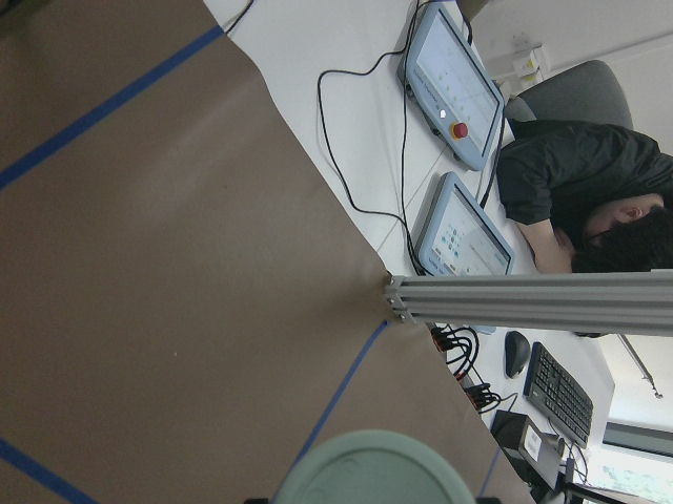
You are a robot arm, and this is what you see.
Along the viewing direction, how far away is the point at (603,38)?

Approximately 211.3 centimeters.

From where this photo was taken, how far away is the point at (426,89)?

Approximately 89.6 centimeters.

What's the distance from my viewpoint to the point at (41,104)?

Approximately 37.6 centimeters.

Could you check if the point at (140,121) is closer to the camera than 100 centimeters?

Yes.

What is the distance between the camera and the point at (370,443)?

Approximately 15.9 centimeters.

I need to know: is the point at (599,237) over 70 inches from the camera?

No.

